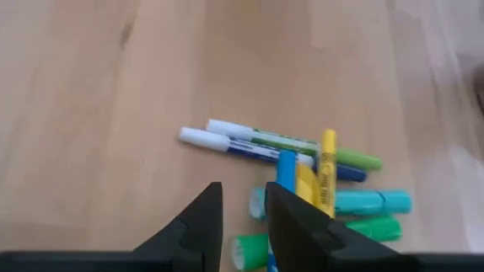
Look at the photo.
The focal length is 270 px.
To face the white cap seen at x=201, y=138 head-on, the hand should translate 2cm left and 1cm up.
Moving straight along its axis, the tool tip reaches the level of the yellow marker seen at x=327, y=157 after 6cm.
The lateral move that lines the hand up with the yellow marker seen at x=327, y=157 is 6cm right.
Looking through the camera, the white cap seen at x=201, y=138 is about 17cm away.
